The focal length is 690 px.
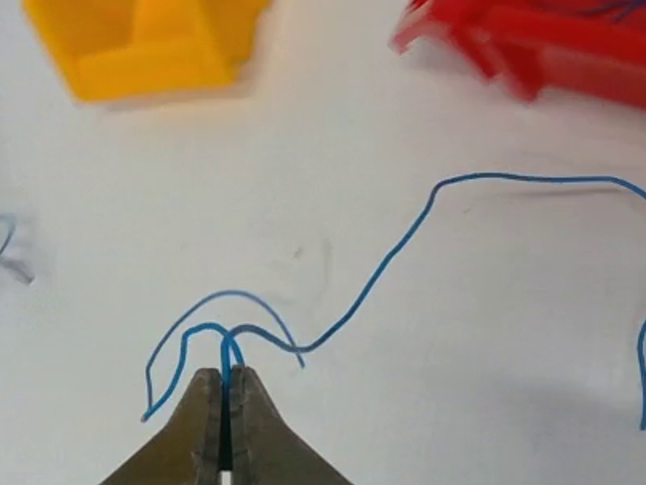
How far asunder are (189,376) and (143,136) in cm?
15.8

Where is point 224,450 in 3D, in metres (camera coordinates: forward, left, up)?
(0.095, 0.014, -0.030)

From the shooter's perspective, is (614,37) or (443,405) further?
(443,405)

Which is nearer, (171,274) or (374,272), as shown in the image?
(374,272)

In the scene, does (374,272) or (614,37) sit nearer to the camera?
(614,37)

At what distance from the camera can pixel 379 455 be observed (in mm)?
317

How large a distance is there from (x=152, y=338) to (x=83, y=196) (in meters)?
0.12

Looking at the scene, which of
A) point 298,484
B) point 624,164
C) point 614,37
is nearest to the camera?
point 298,484

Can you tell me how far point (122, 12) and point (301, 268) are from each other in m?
0.21

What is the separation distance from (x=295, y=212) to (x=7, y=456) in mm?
265

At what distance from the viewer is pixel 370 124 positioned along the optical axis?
35.7 centimetres

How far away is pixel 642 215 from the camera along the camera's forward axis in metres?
0.29

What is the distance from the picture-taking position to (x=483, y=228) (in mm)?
318

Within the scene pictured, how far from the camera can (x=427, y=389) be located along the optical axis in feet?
1.03

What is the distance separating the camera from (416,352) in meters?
0.32

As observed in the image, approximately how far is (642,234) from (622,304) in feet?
0.09

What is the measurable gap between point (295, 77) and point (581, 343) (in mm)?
201

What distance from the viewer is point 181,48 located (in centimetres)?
36.9

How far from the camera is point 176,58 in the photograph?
1.228 feet

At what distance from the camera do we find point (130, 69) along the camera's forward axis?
0.39m

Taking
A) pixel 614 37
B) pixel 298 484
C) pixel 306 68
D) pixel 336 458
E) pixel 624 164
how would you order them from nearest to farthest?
pixel 298 484 → pixel 614 37 → pixel 624 164 → pixel 336 458 → pixel 306 68

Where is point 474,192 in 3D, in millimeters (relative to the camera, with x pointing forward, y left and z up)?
(324, -66, 21)

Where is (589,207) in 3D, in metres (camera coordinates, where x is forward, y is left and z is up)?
(0.299, -0.107, 0.014)
